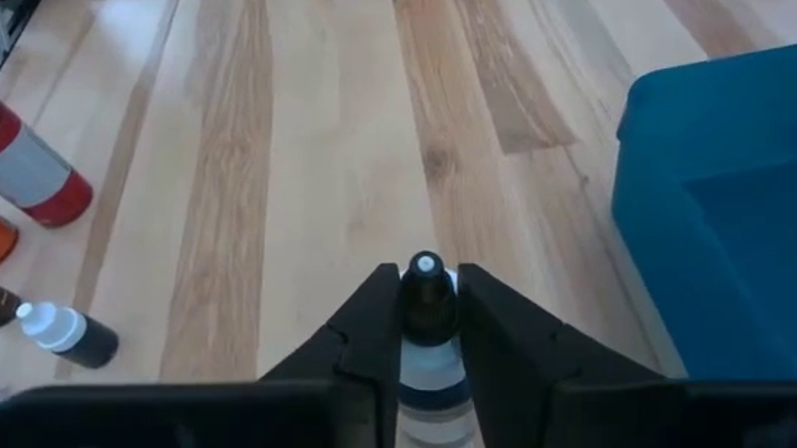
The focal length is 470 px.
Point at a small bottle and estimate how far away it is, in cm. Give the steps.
Location: (63, 329)
Endpoints: (55, 354), (75, 312)
Apparent size = √((75 - 55)² + (354 - 312)²) = 47 px
Actual size ≈ 1.9 cm
Distance from the camera = focal length · actual size / apparent size = 470 · 1.9 / 47 = 19.0 cm
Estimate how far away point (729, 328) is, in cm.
14.8
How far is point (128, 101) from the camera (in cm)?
32.9
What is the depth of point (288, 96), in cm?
30.7
